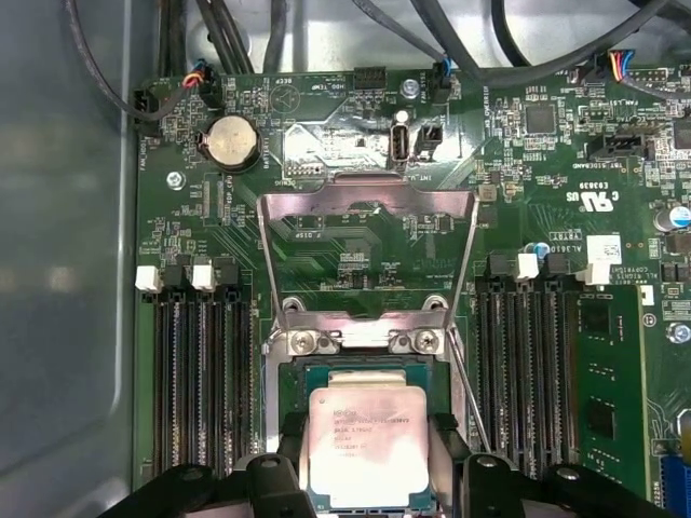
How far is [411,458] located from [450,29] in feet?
0.480

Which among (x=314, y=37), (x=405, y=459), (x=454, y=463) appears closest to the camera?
(x=454, y=463)

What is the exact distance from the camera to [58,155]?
0.130 metres

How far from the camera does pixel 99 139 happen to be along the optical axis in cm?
15.2

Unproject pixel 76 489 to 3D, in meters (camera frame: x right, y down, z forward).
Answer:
(-0.086, 0.073, 0.136)

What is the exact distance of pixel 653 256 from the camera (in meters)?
0.165

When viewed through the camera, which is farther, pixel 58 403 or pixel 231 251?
pixel 231 251

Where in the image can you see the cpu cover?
(367,187)

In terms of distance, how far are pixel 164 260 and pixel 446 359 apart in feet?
0.381

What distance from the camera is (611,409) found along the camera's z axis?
139mm

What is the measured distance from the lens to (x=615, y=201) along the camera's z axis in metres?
0.167

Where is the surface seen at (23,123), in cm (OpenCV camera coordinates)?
(-8.8, -3.8, 11.6)

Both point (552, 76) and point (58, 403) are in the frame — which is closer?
point (58, 403)

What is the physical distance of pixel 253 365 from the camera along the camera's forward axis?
0.164 m

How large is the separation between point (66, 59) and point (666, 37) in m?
0.234

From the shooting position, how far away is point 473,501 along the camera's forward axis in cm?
9.1

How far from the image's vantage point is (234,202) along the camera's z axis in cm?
17.0

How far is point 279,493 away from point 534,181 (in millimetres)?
143
